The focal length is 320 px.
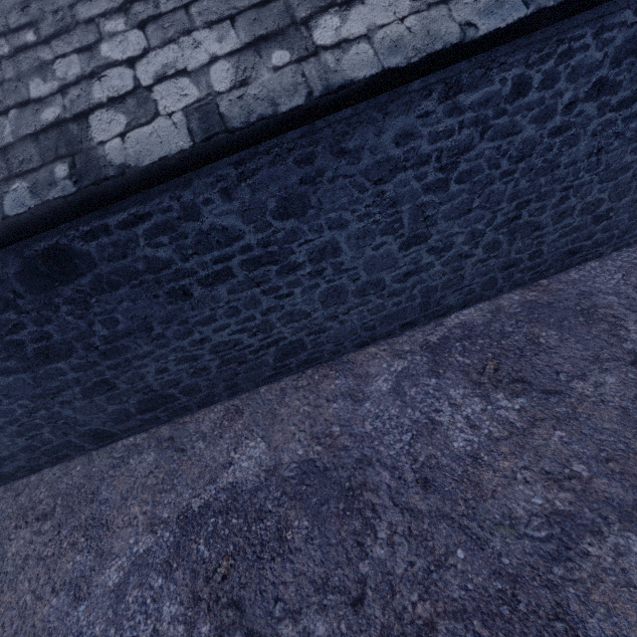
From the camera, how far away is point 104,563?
3229mm

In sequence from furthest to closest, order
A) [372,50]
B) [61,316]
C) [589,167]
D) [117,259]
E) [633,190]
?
[633,190], [589,167], [61,316], [117,259], [372,50]

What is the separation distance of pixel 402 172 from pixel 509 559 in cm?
329

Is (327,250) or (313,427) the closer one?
(327,250)

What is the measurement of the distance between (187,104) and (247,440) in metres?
3.39

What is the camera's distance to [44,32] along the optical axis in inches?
106

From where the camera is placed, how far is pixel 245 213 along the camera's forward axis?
2969 millimetres

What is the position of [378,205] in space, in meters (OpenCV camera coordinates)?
(0.60, -1.13, 3.18)

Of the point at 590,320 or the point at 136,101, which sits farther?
the point at 590,320

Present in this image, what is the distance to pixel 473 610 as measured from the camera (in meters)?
2.20

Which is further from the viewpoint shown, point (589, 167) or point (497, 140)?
point (589, 167)

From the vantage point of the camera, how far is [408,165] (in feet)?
9.88

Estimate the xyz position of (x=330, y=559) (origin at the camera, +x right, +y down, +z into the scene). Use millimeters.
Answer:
(104, 2020, 2666)

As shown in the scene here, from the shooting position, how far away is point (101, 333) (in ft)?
11.2

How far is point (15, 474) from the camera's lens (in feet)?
14.5

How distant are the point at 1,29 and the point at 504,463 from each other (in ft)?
18.8

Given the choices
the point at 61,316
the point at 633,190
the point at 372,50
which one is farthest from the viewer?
the point at 633,190

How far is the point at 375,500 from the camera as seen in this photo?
9.50ft

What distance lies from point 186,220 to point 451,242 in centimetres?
280

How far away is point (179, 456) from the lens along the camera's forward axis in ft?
12.9

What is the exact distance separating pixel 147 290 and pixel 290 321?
1.54m

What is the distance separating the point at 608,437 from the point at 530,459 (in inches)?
26.2

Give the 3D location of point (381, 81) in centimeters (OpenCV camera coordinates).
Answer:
(48, -181, 242)
